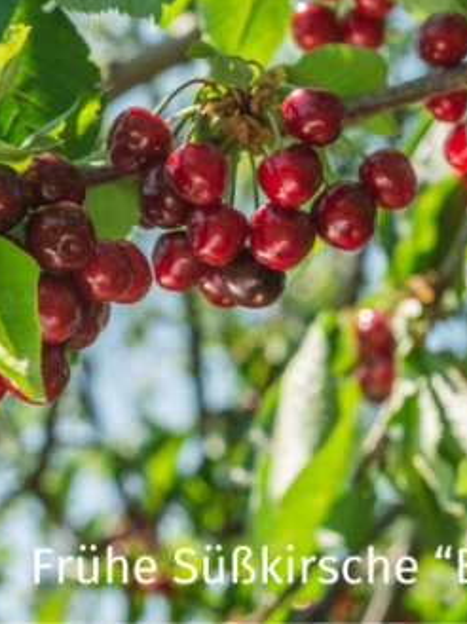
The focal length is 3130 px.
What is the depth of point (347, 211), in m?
1.04
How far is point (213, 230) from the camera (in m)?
1.03
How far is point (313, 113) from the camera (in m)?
1.04
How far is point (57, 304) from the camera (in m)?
0.99
